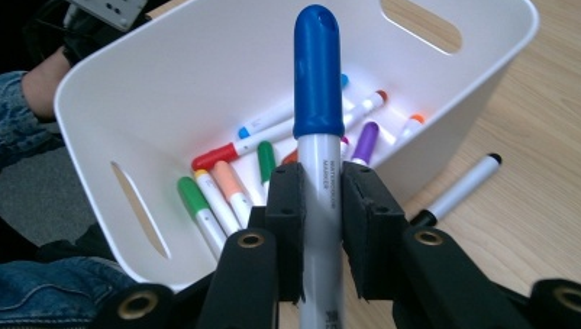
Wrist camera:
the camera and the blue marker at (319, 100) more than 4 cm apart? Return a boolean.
True
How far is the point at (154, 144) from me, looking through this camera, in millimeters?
274
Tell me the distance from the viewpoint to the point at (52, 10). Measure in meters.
0.297
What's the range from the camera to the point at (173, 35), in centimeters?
22.8
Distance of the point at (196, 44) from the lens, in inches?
9.6
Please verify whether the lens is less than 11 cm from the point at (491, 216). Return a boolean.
False
